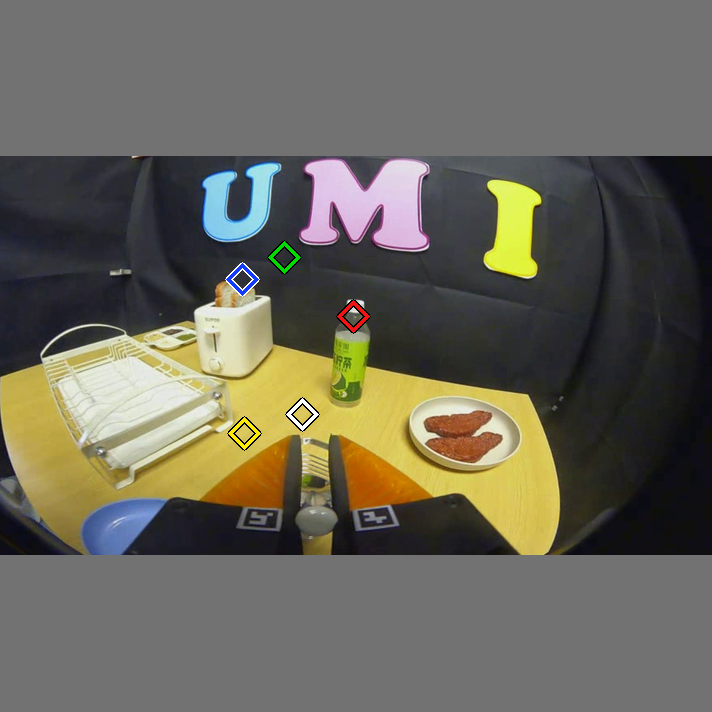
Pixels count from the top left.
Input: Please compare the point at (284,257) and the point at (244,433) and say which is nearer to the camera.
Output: the point at (244,433)
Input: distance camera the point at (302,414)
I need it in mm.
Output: 438 millimetres
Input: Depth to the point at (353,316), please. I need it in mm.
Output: 421 millimetres
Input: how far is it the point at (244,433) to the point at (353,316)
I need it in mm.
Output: 273 millimetres
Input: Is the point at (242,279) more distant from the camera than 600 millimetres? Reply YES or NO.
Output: YES
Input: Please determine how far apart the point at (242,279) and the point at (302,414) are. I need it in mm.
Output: 547 millimetres
